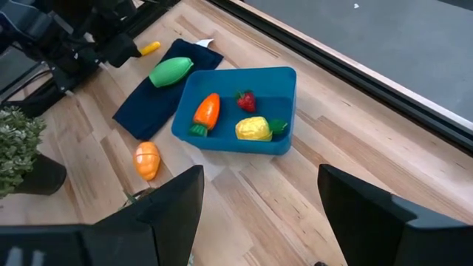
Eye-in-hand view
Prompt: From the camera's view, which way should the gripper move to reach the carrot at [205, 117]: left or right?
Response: left

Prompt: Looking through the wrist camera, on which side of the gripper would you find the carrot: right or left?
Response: left

